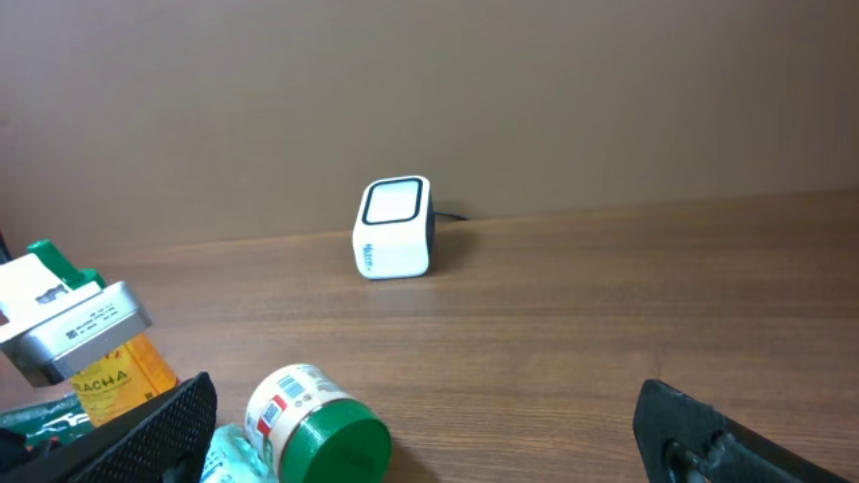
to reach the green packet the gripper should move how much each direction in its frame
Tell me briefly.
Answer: 12.6 inches left, 8.7 inches down and 7.7 inches forward, relative to the hand.
